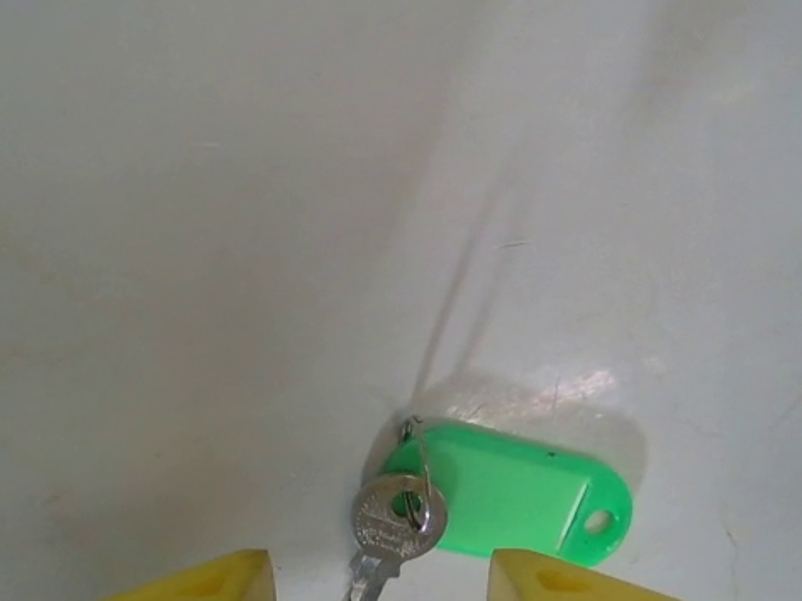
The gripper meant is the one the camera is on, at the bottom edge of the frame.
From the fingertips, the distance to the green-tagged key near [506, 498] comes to 3.2 centimeters.
